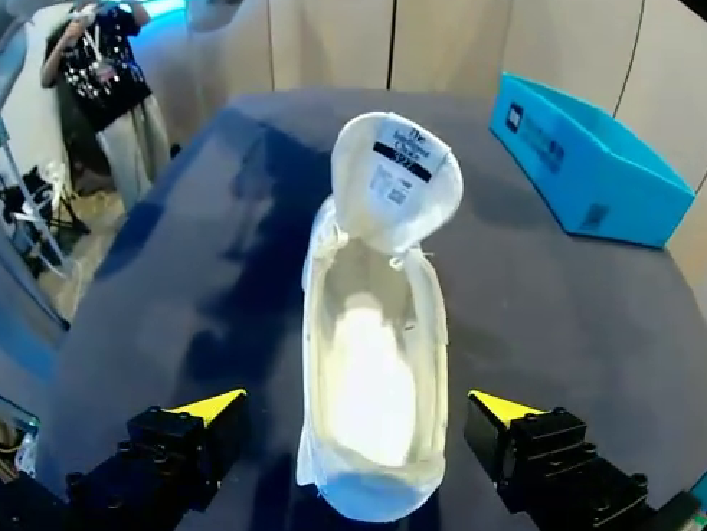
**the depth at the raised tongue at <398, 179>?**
Maybe 16.8 cm.

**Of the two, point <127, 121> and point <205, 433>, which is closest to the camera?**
Closer: point <205, 433>

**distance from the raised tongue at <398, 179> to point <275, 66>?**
Estimated: 178.8 cm.

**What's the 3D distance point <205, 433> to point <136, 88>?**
Approximately 167.6 cm.

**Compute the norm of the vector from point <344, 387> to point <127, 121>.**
About 153.7 cm, straight-line.

